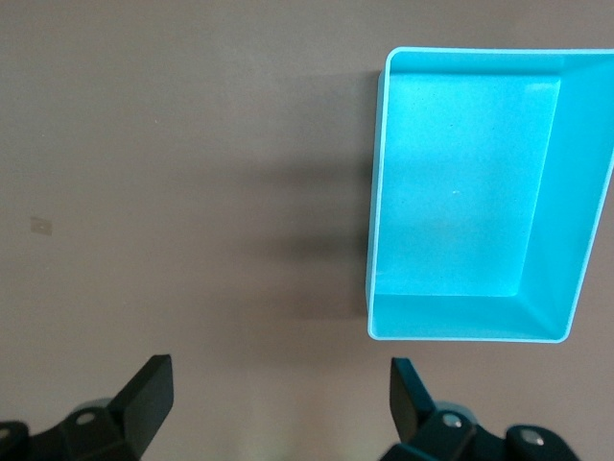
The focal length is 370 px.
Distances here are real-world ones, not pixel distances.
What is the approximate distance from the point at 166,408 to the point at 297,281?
1.284 ft

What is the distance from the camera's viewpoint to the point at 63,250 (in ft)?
1.714

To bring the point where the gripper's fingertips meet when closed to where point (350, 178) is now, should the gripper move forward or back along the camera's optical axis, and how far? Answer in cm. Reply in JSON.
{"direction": "forward", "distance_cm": 32.4}

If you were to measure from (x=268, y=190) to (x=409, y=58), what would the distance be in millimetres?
230

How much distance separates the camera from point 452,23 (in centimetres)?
43.3

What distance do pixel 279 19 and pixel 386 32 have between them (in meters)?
0.127

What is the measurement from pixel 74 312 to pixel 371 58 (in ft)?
1.804

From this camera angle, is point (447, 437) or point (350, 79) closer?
point (447, 437)

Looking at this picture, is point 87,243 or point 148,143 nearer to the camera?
point 148,143

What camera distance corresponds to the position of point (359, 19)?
43.4 cm

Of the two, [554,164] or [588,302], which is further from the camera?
[588,302]

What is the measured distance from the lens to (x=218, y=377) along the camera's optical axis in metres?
0.581

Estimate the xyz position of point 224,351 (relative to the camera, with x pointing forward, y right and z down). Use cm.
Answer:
(56.6, -12.9, 18.3)

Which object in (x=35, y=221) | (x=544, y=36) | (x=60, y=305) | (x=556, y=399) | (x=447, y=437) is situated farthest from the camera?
(x=556, y=399)

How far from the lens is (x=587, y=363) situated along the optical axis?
565 mm

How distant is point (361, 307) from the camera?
1.776ft

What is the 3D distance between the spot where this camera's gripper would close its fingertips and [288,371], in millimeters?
441

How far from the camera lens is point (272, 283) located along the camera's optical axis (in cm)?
53.3

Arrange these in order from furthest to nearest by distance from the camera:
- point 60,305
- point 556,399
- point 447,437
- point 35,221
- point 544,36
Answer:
point 556,399, point 60,305, point 35,221, point 544,36, point 447,437

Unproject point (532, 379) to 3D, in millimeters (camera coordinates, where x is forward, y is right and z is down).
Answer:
(574, 349, 231)

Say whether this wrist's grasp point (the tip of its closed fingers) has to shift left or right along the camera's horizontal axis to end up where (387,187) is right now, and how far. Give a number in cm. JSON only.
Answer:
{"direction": "right", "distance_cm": 11.3}

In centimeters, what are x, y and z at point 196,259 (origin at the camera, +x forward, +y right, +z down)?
(52.3, -16.0, 3.9)

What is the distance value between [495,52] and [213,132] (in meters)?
0.328

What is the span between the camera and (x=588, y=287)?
529 millimetres

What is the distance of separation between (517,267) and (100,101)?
0.600m

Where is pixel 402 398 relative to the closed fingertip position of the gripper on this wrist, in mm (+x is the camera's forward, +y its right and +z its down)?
(-36, 43, -2)

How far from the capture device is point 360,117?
466mm
